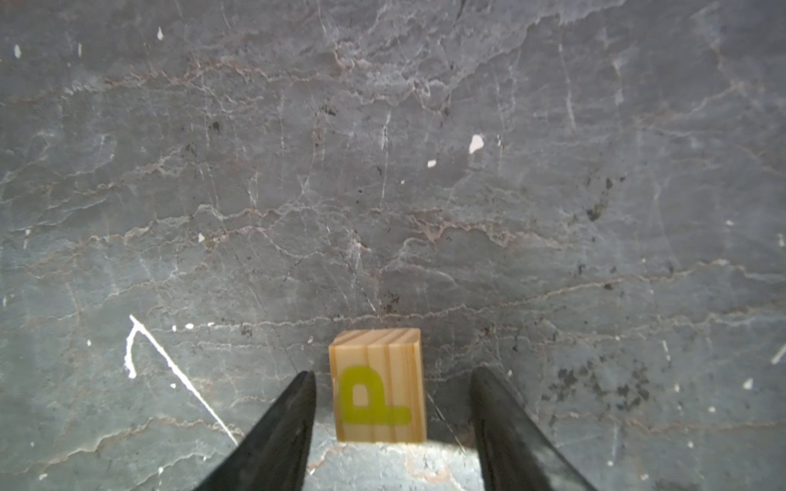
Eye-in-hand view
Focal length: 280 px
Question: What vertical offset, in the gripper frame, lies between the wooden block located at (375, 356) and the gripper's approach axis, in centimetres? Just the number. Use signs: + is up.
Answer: 1.6

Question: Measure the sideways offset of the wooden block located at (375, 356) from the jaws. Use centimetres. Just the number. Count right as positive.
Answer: -0.5

